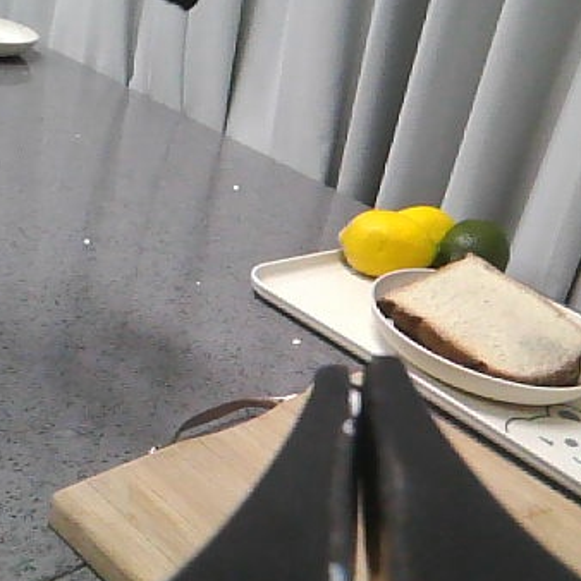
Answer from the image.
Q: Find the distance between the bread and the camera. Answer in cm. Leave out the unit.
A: 64
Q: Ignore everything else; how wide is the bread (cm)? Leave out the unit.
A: 14
